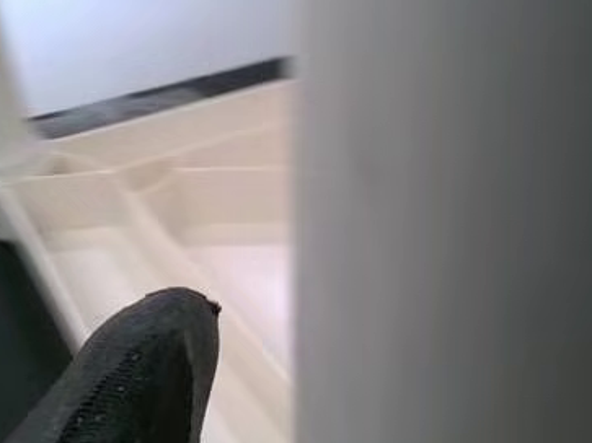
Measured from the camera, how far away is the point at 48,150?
13.64 inches

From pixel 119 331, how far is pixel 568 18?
2.67 inches

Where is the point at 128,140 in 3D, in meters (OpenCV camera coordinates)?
(-0.096, -0.046, 0.380)

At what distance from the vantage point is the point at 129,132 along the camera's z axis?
1.255 ft

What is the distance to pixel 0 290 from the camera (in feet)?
1.050

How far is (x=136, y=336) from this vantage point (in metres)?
0.081

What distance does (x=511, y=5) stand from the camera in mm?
89

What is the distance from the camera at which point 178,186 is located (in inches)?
13.88

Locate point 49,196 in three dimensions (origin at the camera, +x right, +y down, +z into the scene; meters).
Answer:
(-0.124, -0.013, 0.337)

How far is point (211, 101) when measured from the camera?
40.7 centimetres

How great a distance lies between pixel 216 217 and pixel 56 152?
9.1 centimetres

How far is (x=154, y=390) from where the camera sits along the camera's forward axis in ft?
0.252

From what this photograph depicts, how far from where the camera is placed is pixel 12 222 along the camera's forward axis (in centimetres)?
33.8

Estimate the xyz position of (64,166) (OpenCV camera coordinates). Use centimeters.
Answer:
(-12.2, -2.9, 35.2)
